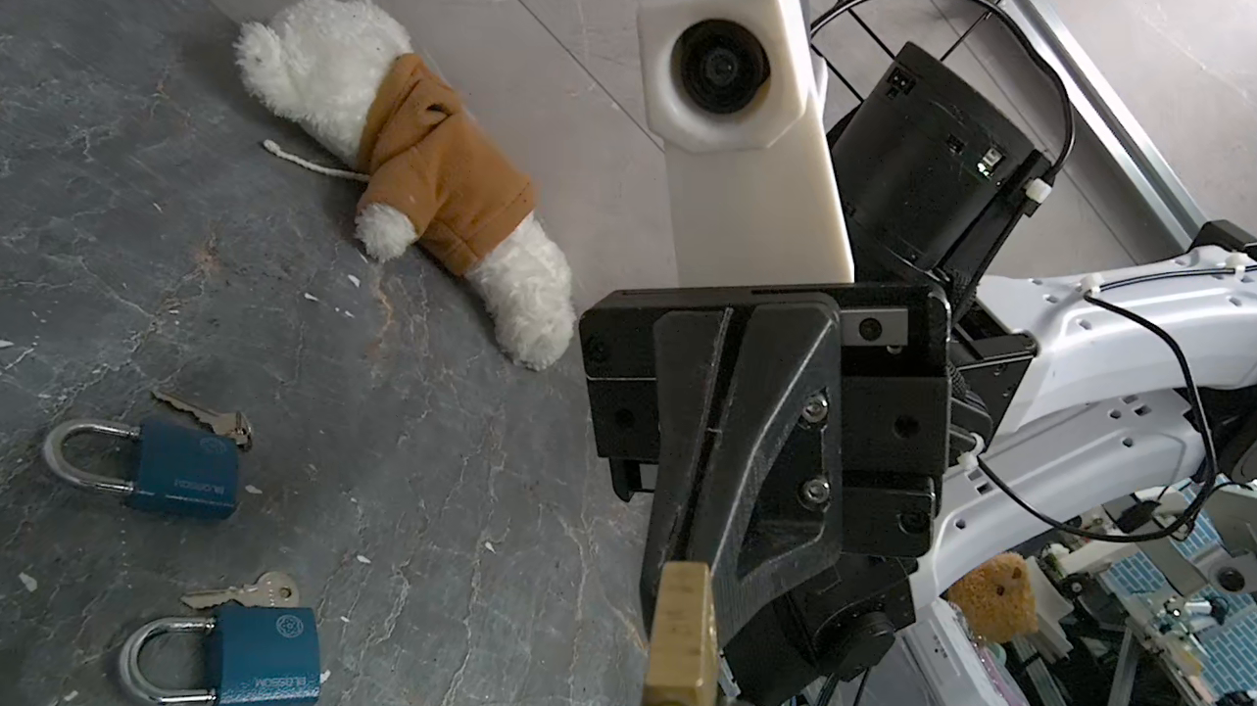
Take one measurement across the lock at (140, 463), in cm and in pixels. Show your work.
Real size ≈ 3.5 cm
Opposite edges: (134, 507), (147, 419)
Size in pixels = sqrt((147 - 134)^2 + (507 - 419)^2) = 89 px
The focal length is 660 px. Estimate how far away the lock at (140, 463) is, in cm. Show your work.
Distance = focal length * real size / size in pixels = 660 * 3.5 / 89 = 26.0 cm
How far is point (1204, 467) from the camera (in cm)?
38.6
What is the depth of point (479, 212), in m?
0.53
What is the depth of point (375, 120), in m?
0.50
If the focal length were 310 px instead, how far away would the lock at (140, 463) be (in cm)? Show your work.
Distance = focal length * real size / size in pixels = 310 * 3.5 / 89 = 12.2 cm
